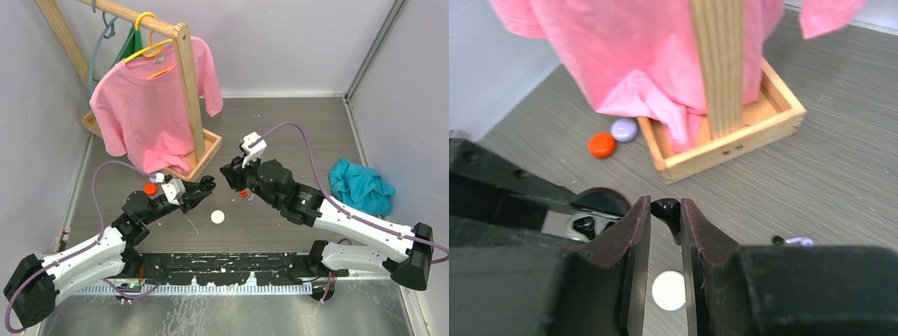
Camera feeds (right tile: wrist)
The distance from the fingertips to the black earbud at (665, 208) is 0.012 metres.
